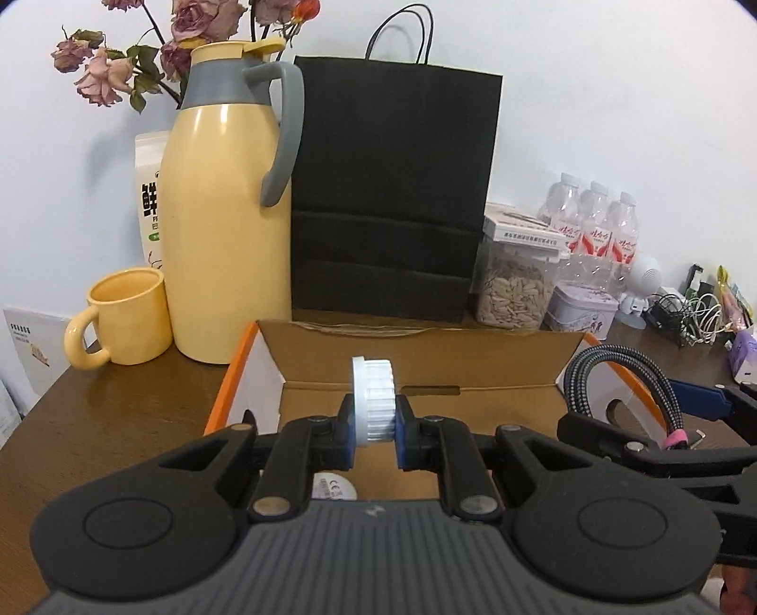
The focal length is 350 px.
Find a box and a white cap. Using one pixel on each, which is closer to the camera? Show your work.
Box: pixel (511, 353), depth ~ 32.4 cm
White cap: pixel (373, 400), depth ~ 12.7 cm
Depths: 12.7 < 32.4
Answer: white cap
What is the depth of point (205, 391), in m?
0.300
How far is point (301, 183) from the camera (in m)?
0.406
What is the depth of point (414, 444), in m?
0.097
